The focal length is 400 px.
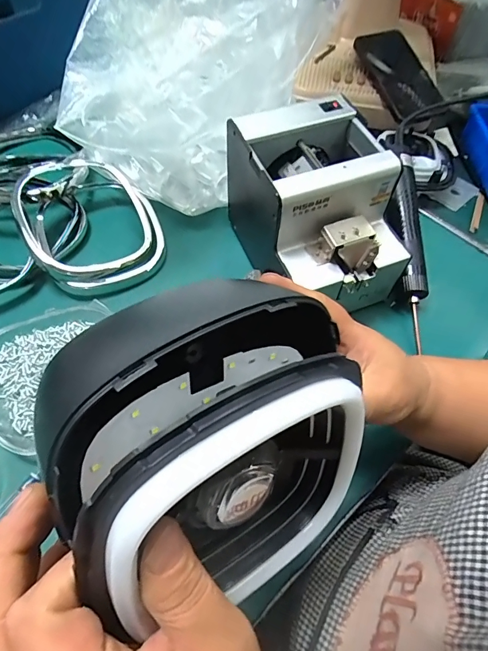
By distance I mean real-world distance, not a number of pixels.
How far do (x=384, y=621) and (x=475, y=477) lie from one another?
0.328 ft

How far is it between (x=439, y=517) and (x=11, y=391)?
380 mm

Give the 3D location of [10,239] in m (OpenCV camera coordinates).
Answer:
(-0.300, -0.110, 0.517)

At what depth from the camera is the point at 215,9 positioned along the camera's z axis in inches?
17.15

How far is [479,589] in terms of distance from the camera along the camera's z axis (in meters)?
0.198

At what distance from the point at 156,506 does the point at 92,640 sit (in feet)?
0.167

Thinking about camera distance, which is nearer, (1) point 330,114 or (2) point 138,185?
(1) point 330,114

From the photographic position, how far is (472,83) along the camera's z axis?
0.652 metres

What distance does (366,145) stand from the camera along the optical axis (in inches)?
15.89

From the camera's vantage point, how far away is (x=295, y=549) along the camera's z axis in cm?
20.9

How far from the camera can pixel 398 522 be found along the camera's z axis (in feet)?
1.036

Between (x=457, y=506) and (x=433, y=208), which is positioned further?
(x=433, y=208)

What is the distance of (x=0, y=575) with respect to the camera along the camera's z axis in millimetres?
143

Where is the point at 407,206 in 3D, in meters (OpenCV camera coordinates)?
(0.191, -0.140, 0.471)

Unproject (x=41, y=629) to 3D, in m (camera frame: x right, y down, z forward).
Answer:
(-0.064, 0.096, 0.127)

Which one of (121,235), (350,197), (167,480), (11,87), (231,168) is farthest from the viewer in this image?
(11,87)

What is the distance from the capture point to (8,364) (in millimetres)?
405

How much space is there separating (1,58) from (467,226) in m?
0.679

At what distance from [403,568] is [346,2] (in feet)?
2.410

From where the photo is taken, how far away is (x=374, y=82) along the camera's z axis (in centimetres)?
59.5

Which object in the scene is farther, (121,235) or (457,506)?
(121,235)

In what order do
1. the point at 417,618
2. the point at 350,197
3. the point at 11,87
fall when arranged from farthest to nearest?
the point at 11,87 > the point at 350,197 > the point at 417,618

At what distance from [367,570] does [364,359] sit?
15.5cm
